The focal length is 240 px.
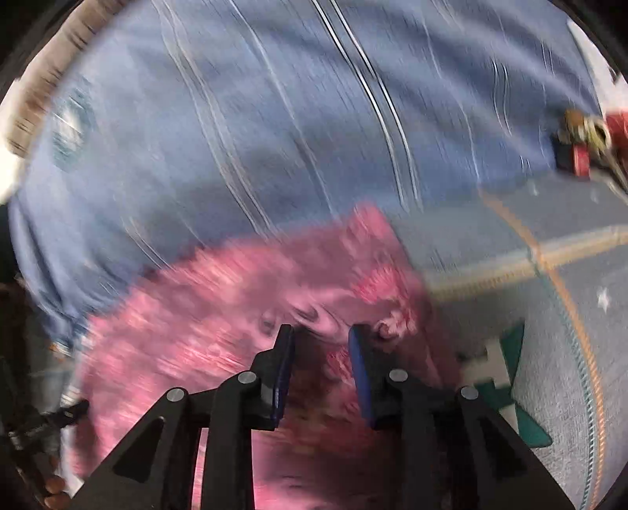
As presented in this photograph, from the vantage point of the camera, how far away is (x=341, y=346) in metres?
0.113

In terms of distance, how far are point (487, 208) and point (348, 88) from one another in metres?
0.165

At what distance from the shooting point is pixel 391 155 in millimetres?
214

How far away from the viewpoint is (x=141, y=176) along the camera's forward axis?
0.723 ft

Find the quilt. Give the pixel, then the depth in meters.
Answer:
[275,118], 0.197 meters

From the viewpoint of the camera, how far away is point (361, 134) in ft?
0.668

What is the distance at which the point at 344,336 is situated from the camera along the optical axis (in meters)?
0.117

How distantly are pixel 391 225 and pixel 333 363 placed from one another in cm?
13.0

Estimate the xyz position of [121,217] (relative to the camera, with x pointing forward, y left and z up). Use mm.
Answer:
(246, 269, 70)

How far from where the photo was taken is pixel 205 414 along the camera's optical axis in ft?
0.212

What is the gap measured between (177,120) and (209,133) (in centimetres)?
4.5

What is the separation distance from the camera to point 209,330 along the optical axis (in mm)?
154

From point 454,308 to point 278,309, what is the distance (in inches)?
4.16

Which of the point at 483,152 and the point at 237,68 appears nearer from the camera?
the point at 237,68

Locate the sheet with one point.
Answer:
[569, 353]

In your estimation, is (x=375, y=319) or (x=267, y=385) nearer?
(x=267, y=385)

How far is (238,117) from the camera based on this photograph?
0.195 metres

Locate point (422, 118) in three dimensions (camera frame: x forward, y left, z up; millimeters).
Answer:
(189, -104, 148)

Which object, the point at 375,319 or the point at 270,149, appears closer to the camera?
the point at 375,319
